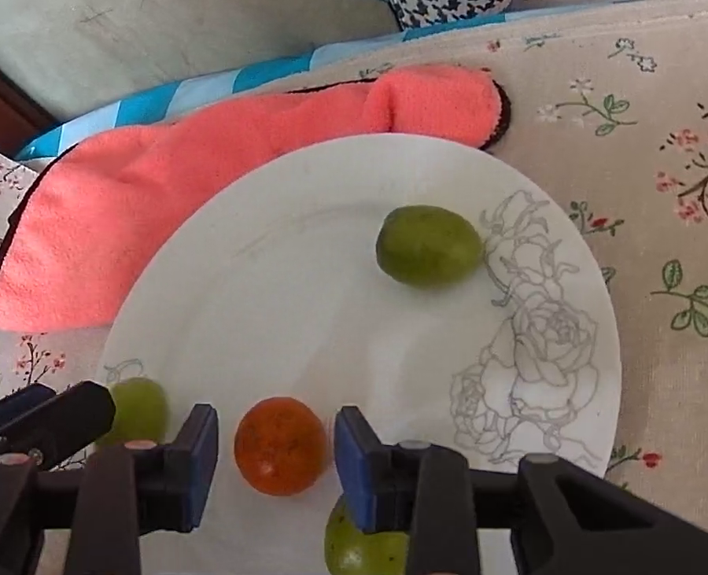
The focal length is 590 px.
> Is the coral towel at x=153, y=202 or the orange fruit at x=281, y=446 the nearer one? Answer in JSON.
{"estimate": "orange fruit"}
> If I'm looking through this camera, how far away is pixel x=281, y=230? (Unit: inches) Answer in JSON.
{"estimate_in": 9.5}
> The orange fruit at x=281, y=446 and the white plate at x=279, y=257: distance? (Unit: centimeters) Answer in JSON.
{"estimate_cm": 10.0}
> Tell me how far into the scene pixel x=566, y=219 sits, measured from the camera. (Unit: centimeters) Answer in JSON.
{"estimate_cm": 18.3}
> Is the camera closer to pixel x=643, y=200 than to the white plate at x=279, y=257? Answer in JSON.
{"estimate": true}
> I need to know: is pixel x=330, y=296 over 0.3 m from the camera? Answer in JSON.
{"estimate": false}
